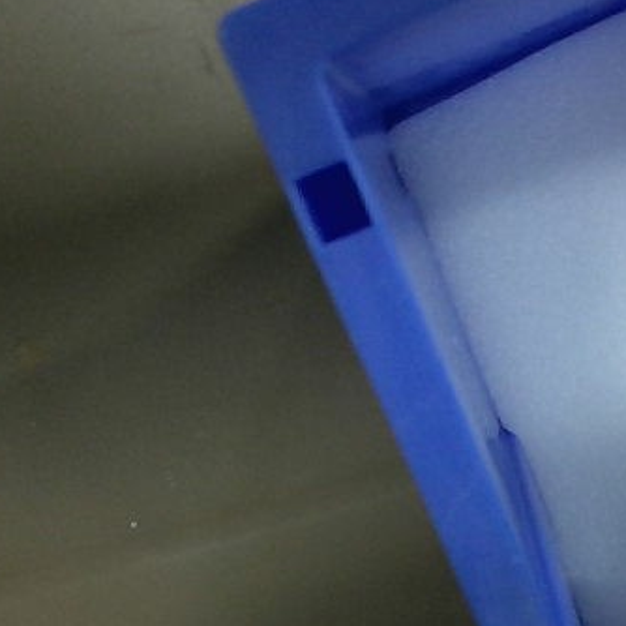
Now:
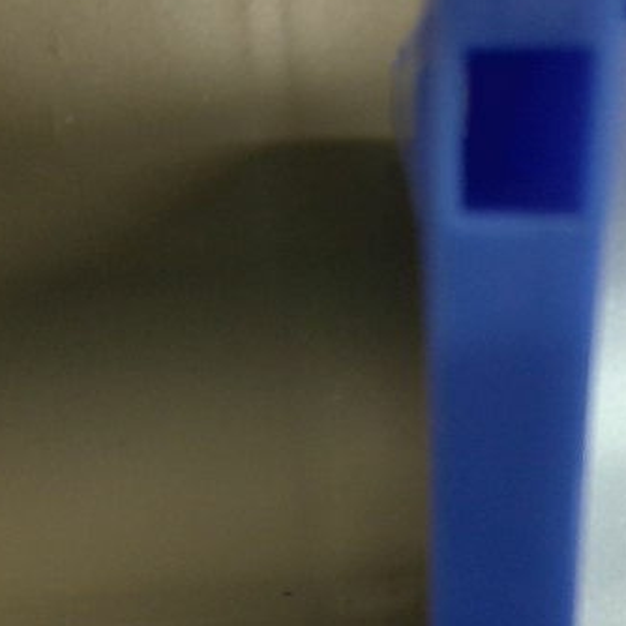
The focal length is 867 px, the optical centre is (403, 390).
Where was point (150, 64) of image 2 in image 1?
out of view
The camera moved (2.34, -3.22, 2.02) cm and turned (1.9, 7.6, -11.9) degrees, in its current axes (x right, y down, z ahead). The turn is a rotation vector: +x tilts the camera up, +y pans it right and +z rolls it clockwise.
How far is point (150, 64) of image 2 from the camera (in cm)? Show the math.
Match in image 1: out of view, so can't triangulate
Depth by eye ≈ 22.2 cm
